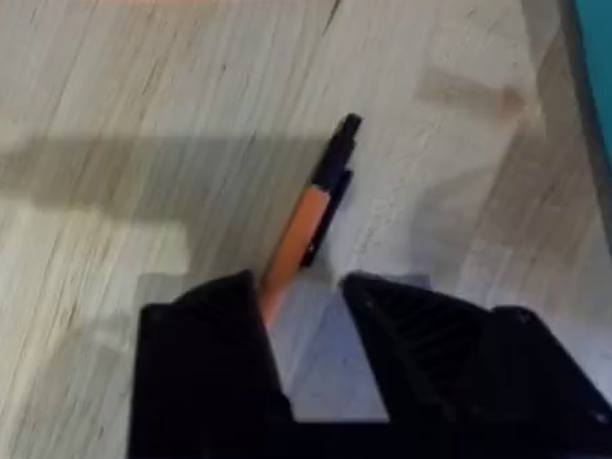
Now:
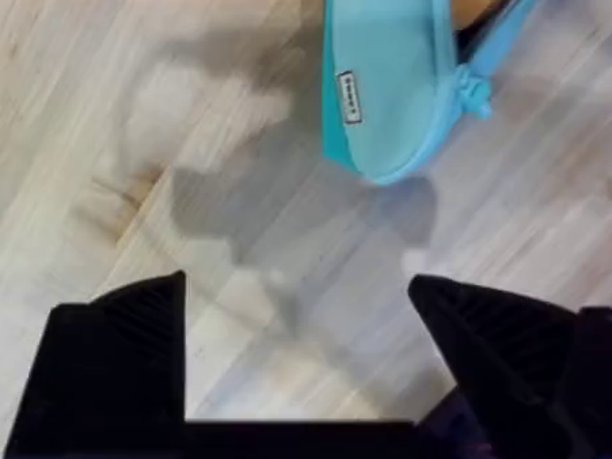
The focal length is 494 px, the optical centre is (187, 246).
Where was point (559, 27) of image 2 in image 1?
out of view
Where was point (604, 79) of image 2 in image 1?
out of view
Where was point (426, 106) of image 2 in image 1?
out of view
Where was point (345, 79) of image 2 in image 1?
out of view
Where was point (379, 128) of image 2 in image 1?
out of view
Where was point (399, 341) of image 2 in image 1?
out of view
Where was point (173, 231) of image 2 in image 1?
out of view
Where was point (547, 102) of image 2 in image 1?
out of view
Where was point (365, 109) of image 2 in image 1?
out of view
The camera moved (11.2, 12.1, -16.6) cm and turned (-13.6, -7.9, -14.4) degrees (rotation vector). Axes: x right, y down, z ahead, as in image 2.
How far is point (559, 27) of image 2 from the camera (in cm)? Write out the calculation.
In image 1: out of view, so can't triangulate
Depth ≈ 32.3 cm
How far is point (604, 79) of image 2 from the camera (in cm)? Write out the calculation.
In image 1: out of view, so can't triangulate
Depth ≈ 32.7 cm
